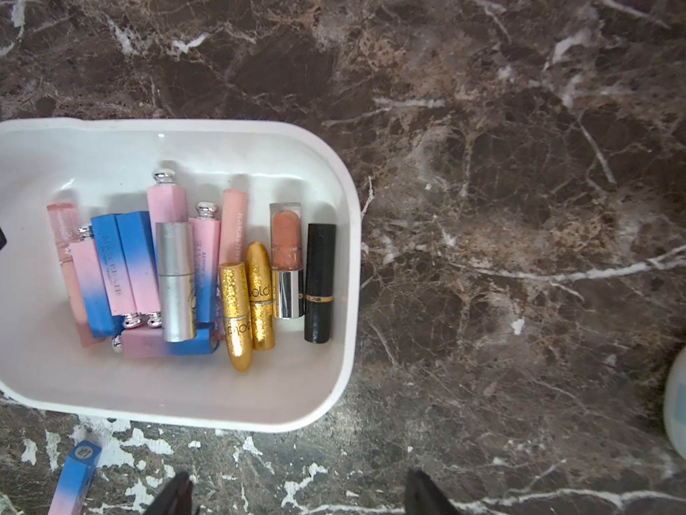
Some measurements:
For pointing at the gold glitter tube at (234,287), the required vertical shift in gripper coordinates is down.
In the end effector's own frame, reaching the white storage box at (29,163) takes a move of 18.1cm left, 5.0cm up and 16.1cm forward.
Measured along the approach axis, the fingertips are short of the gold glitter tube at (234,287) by 13.2cm.
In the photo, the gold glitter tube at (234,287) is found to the left of the gripper.
